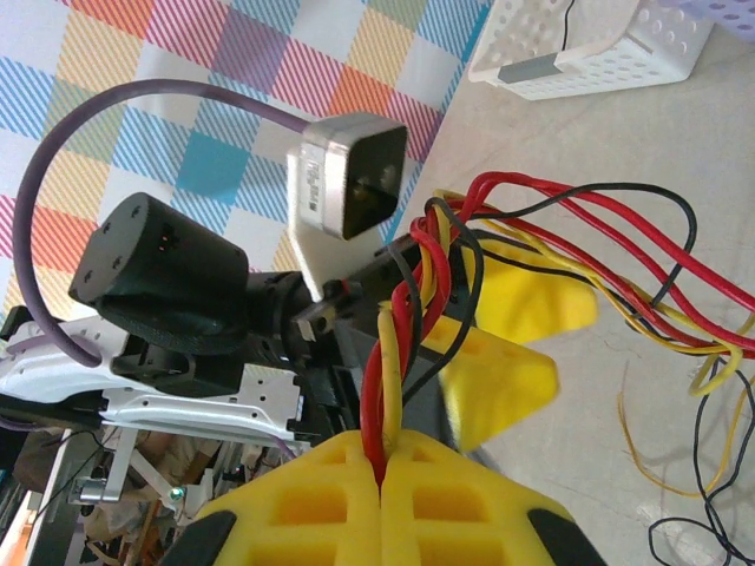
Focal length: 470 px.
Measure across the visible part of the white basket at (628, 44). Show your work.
Physical size ≈ 21.2 cm
Edges: (477, 50), (701, 50)
Apparent size = 701 − 477 = 224 px
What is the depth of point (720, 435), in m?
0.270
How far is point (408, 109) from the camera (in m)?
0.752
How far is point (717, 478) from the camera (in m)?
0.265
